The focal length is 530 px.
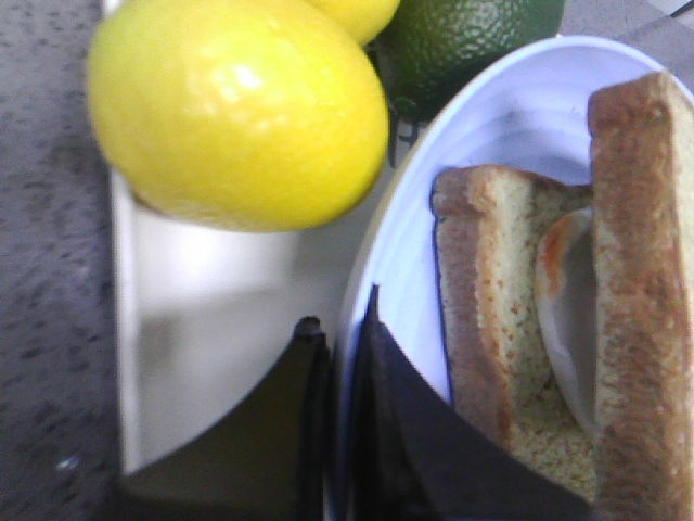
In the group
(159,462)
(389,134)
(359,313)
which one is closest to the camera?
(159,462)

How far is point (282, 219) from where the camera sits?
5.07 inches

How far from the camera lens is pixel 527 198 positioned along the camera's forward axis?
156 mm

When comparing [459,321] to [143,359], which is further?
[459,321]

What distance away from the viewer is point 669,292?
0.400 feet

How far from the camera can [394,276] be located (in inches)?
5.93

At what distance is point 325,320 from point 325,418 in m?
0.069

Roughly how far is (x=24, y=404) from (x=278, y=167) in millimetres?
75

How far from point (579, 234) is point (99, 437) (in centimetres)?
13.2

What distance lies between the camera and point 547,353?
153 millimetres

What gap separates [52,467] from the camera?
116 mm

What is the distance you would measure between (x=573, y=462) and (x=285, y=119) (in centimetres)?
12.6

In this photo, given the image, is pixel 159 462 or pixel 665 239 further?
pixel 665 239

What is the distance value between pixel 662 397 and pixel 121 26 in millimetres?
137

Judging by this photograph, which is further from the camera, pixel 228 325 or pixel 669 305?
pixel 228 325

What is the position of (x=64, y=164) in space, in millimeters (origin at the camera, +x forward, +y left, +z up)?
(135, 72, 18)

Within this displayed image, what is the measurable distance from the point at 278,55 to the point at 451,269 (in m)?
0.082

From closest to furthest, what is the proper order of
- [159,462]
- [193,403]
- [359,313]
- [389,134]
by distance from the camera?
[159,462] < [359,313] < [193,403] < [389,134]

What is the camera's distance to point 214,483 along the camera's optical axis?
0.058 meters

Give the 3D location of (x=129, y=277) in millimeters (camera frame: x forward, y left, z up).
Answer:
(125, 51, -10)

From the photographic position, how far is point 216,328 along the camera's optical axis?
0.147m

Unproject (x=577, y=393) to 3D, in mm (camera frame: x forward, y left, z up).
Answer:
(149, -64, -44)

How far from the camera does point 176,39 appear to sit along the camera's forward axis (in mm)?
101
